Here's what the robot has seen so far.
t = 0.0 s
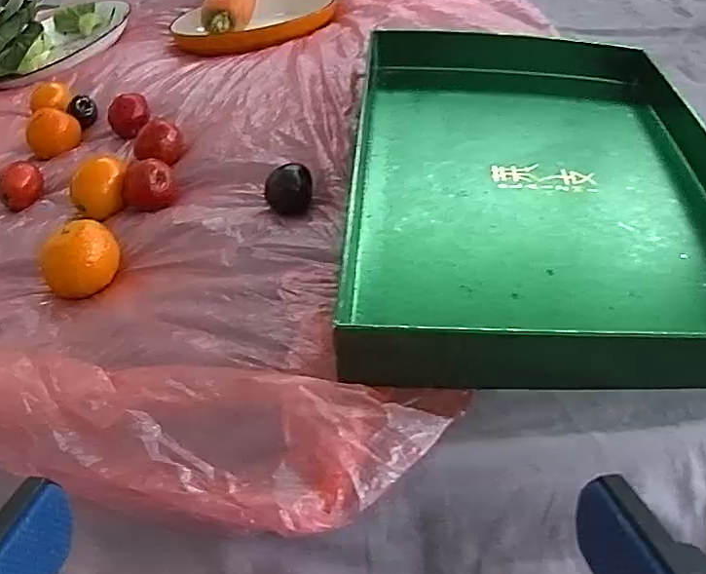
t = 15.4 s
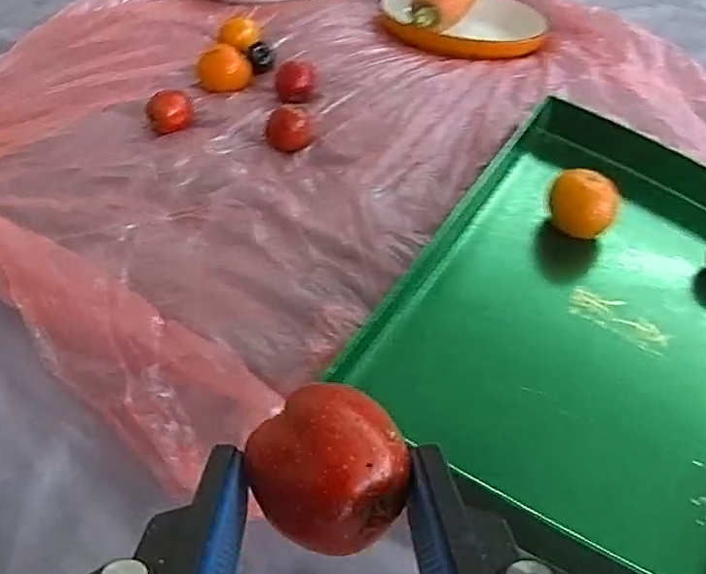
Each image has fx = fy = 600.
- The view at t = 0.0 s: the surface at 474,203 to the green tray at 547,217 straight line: 4 cm
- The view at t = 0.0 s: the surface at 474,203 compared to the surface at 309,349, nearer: the surface at 309,349
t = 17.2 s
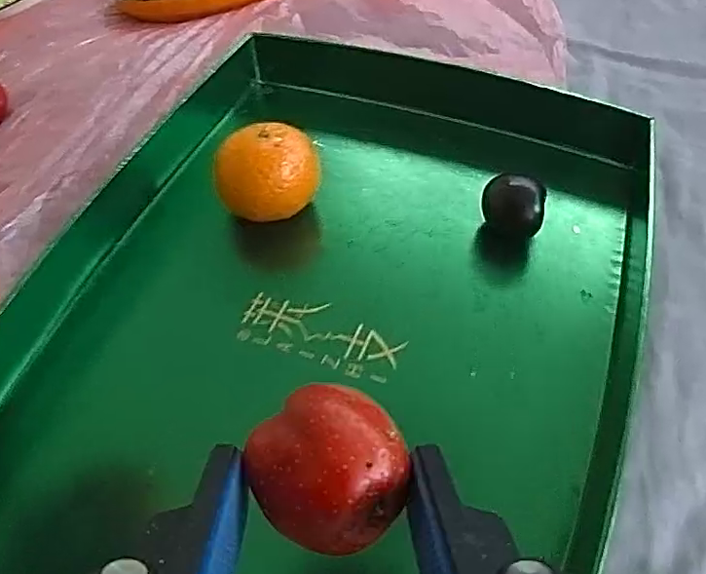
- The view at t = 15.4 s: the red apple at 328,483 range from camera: 10 cm
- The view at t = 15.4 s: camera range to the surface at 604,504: 24 cm
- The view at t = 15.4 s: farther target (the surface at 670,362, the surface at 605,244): the surface at 605,244
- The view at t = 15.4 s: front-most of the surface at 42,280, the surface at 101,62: the surface at 42,280
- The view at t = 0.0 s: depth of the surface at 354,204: 28 cm
